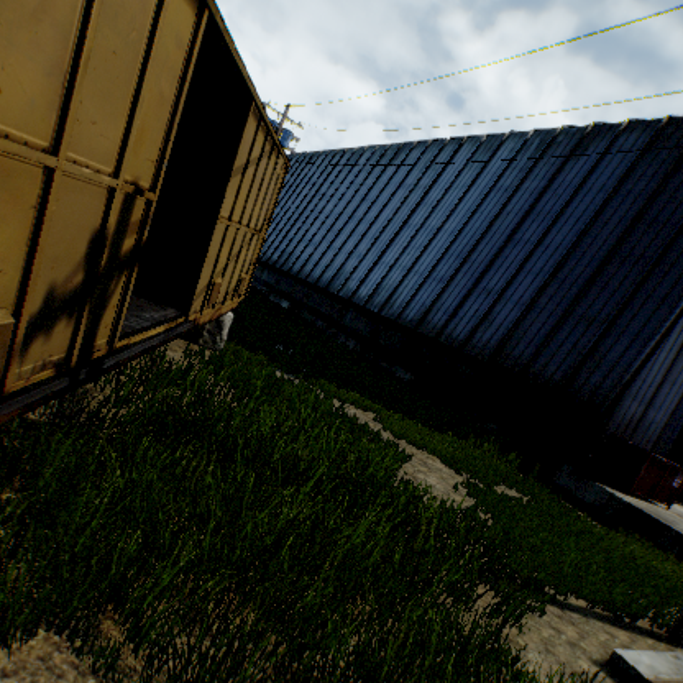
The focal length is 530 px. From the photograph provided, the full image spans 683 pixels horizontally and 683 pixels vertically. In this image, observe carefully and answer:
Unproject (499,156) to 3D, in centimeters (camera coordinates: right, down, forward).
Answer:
(674, -779, 2331)

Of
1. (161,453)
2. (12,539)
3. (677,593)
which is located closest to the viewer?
(12,539)

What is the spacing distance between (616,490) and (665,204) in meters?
8.49

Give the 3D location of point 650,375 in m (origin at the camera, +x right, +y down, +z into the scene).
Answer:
(8.41, 0.96, 14.42)

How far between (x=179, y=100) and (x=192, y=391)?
11.1ft

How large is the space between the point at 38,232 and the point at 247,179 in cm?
575

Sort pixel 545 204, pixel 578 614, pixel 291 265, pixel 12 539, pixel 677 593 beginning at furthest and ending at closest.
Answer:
pixel 291 265, pixel 545 204, pixel 677 593, pixel 578 614, pixel 12 539

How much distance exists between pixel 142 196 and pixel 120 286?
0.85 metres

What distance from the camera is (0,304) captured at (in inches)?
120

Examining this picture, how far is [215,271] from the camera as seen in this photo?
27.4ft

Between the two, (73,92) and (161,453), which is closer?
(73,92)

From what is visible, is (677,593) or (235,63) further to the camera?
(677,593)

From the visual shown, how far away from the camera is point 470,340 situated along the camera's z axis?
1828 cm

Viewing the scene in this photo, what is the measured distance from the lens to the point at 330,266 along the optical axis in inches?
1157

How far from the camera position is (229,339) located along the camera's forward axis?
1190 cm

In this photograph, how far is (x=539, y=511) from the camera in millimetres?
9479

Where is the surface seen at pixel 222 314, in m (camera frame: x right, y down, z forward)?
(-2.37, -0.50, 10.45)

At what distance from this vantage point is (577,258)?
16930 mm

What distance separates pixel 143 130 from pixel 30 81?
153 cm

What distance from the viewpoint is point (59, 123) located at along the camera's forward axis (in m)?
3.07

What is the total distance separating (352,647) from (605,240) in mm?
16183

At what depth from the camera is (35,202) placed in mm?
3094

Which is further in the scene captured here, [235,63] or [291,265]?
[291,265]
